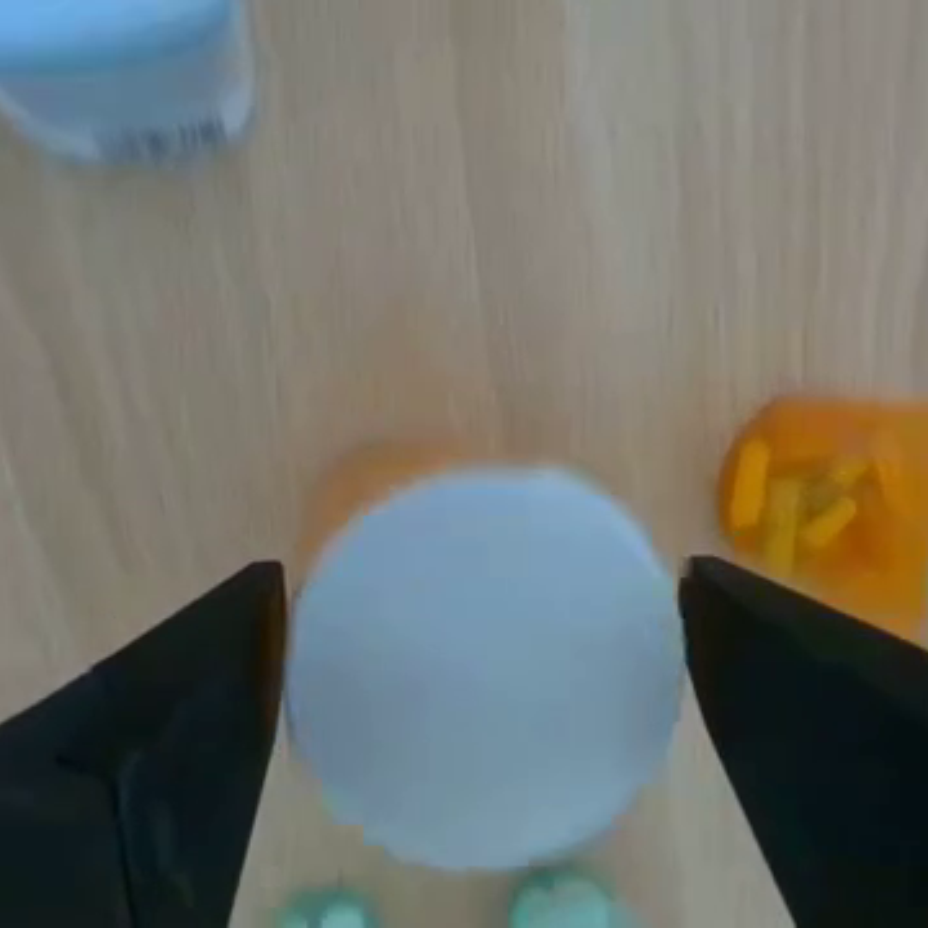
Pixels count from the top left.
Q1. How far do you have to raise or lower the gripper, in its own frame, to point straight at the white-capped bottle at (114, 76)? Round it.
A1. Up: 6 centimetres.

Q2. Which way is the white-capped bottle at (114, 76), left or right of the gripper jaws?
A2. Left.

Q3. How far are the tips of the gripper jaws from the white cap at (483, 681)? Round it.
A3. 2 centimetres.

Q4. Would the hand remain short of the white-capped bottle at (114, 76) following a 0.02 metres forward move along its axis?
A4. No.

